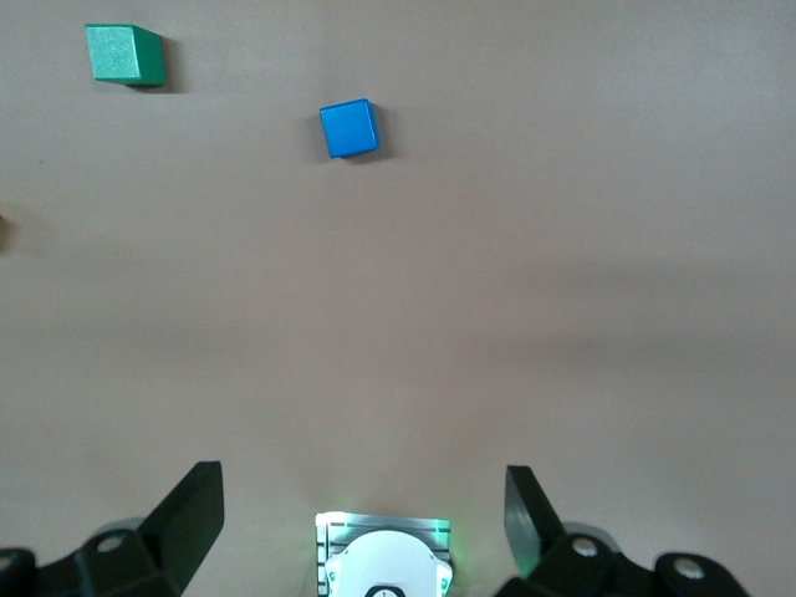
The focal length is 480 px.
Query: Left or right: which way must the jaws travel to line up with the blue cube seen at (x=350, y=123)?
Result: left
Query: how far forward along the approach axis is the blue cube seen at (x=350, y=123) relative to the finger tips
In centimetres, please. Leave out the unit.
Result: 34
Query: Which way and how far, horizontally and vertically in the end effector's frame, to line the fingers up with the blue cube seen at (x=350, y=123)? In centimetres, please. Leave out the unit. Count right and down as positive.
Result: (-4, -20)
